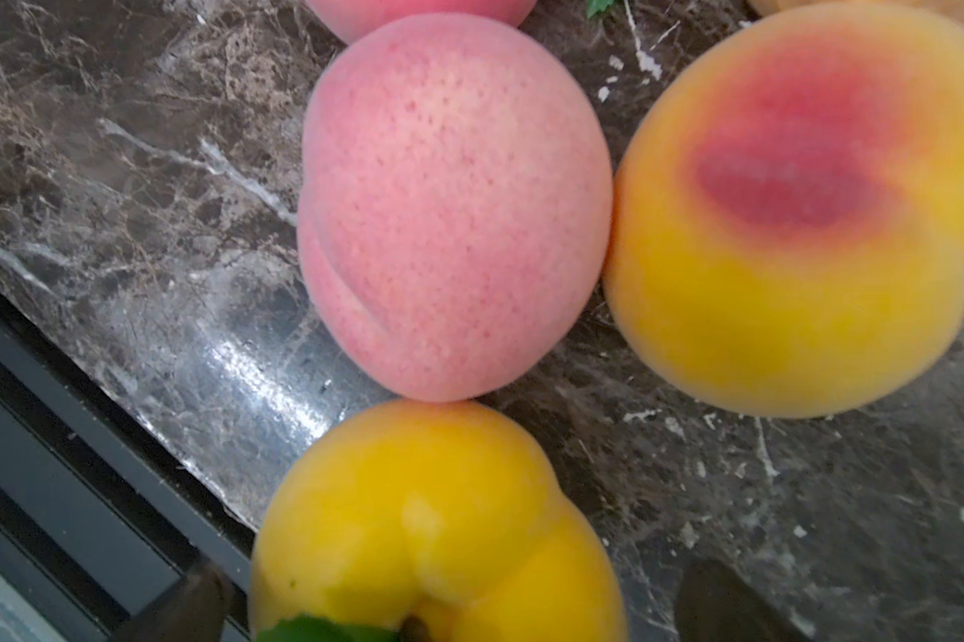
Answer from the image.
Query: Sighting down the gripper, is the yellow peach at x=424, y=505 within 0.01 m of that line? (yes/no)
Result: No
